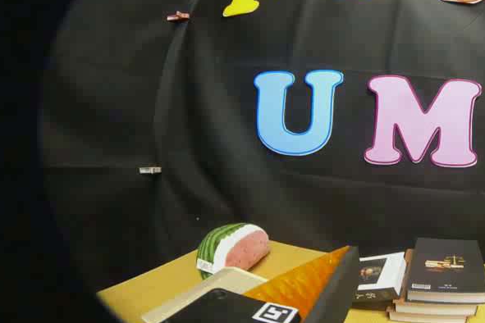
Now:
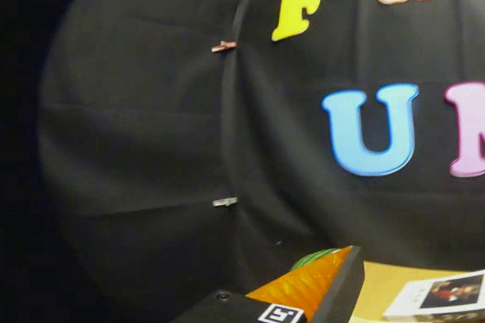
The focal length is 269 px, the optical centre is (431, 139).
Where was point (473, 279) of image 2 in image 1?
[375, 262]
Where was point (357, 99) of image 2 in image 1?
[286, 80]
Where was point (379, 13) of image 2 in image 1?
[324, 2]
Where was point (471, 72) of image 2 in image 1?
[396, 66]
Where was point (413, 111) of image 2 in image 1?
[335, 97]
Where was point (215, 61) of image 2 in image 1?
[167, 29]
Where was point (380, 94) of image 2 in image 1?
[308, 78]
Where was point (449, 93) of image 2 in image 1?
[371, 83]
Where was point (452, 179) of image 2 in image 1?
[364, 165]
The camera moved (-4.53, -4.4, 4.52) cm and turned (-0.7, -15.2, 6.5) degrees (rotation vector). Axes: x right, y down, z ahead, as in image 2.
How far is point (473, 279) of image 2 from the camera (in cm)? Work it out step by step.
Same point in image 1: (375, 262)
Lens distortion: too large to triangulate
Depth ≈ 52.9 cm
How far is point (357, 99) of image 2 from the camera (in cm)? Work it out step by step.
Same point in image 1: (286, 80)
Lens distortion: too large to triangulate
Depth ≈ 88.7 cm
